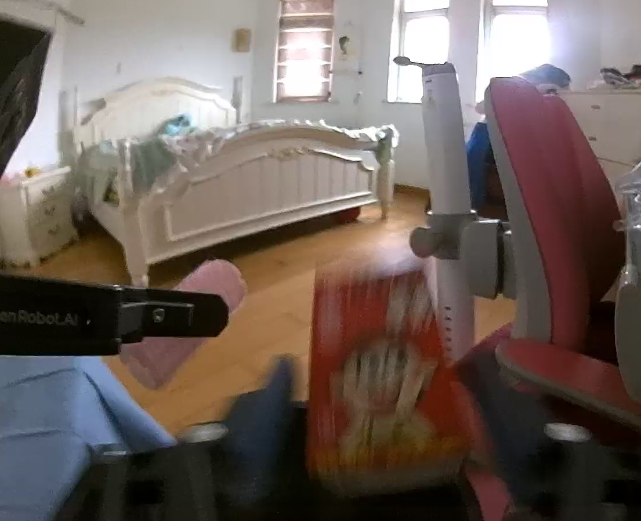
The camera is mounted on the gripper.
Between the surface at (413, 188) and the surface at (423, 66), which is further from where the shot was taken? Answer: Between the surface at (423, 66) and the surface at (413, 188), the object deeper in the scene is the surface at (413, 188).
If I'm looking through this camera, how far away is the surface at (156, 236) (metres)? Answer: Measured from the camera, the surface at (156, 236) is 1.54 m away.
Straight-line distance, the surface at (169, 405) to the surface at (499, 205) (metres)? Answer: From the surface at (169, 405) to the surface at (499, 205) it is 2.25 m.
